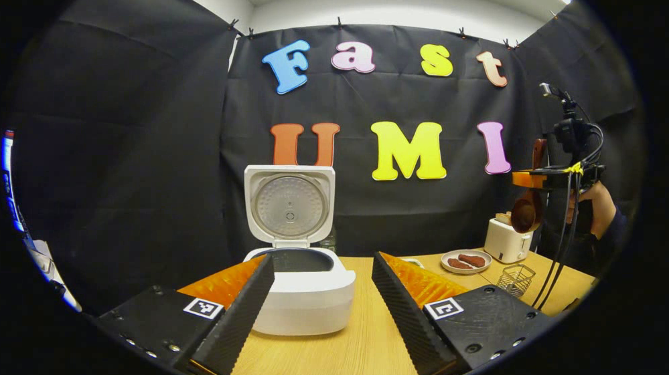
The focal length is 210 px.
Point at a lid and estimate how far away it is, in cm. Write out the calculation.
Pixel: (289, 191)
Edges: (246, 206), (333, 206)
Apparent size = 333 - 246 = 87 px
Actual size ≈ 22.7 cm
Distance = focal length · actual size / apparent size = 210 · 22.7 / 87 = 54.8 cm
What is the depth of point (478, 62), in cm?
91.1
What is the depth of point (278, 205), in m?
0.520
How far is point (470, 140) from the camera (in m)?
0.888
